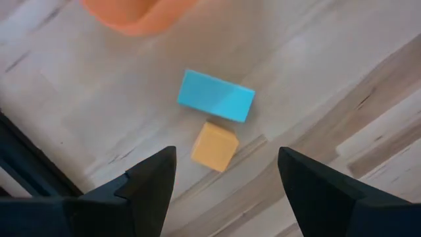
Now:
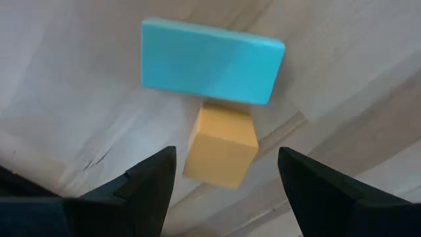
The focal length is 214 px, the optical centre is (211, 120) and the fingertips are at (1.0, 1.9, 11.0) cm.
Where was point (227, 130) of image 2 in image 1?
[221, 133]
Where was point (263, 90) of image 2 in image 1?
[242, 113]
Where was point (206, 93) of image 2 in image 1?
[210, 110]
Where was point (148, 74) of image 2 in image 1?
[183, 95]
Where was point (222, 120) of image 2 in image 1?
[217, 129]
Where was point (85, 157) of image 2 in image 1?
[114, 153]
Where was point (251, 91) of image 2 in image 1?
[236, 113]
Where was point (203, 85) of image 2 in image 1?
[210, 106]
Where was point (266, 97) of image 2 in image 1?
[243, 117]
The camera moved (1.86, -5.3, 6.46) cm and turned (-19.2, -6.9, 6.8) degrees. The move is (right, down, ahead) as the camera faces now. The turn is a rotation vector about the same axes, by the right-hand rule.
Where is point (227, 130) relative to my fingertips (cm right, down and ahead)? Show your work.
Match in image 1: (221, 133)
Lens distortion: small
Corrected for the turn = (221, 133) rotated by (19.2, 6.9, -6.8) degrees = (245, 57)
Parallax in y = 57 − 130 = -73 px
Pixels from centre = 57 − 120 = -63 px
Depth = (focal length × move down − pixels from centre × move ahead) / parallax = (214 × (-5.3) − (-63) × 6.46) / (-73) = (-1134.2 − (-406.98)) / (-73) = -727.22 / (-73) = 10.0 cm
Right of the camera = (x − centre x) × depth / focal length = (227 − 211) × 10.0 / 214 = 0.7 cm
Down from the camera = (y − centre y) × depth / focal length = (130 − 120) × 10.0 / 214 = 0.5 cm
Offset = (right, down, depth) − fingertips = (0.7, 0.5, 10.0) − (1.0, 1.9, 11.0) = (-0.3, -1.4, -1.0) cm
Between the fingers? maybe
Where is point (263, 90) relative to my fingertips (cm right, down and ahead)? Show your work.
Match in image 1: (242, 113)
Lens distortion: small
Corrected for the turn = (242, 113) rotated by (19.2, 6.9, -6.8) degrees = (267, 31)
Parallax in y = 31 − 90 = -59 px
Pixels from centre = 31 − 120 = -89 px
Depth = (focal length × move down − pixels from centre × move ahead) / parallax = (214 × (-5.3) − (-89) × 6.46) / (-59) = (-1134.2 − (-574.94)) / (-59) = -559.26 / (-59) = 9.5 cm
Right of the camera = (x − centre x) × depth / focal length = (263 − 211) × 9.5 / 214 = 2.3 cm
Down from the camera = (y − centre y) × depth / focal length = (90 − 120) × 9.5 / 214 = -1.3 cm
Offset = (right, down, depth) − fingertips = (2.3, -1.3, 9.5) − (1.0, 1.9, 11.0) = (1.3, -3.2, -1.5) cm
Between the fingers? no
